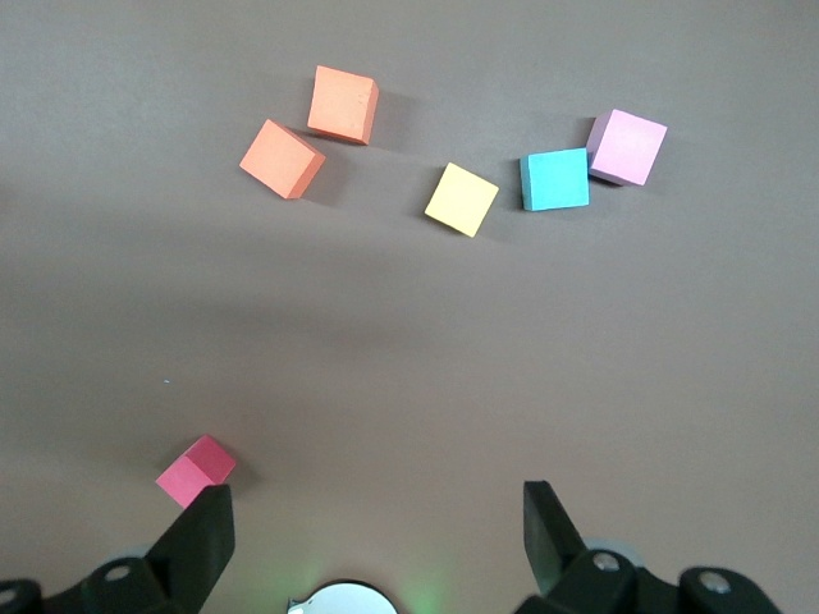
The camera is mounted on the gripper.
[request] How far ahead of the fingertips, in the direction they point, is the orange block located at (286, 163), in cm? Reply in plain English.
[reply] In the pointing direction, the distance still to close between the jaws and the orange block located at (286, 163) is 39.2 cm.
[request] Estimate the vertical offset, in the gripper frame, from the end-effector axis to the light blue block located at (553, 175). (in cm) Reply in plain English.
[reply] From the hand camera's perspective, the light blue block located at (553, 175) is offset from the gripper centerline by 15.8 cm up.
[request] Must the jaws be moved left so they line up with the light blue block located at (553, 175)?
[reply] no
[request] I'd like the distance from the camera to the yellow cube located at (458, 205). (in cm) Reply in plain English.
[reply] The yellow cube located at (458, 205) has a depth from the camera of 53.0 cm.
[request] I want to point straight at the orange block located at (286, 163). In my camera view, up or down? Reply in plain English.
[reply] For pointing at the orange block located at (286, 163), the required shift in the wrist image is up.
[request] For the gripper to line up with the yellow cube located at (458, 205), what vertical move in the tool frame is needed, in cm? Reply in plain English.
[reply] In the gripper's frame, the yellow cube located at (458, 205) sits relative to its pointing line, up or down, at 12.7 cm up.
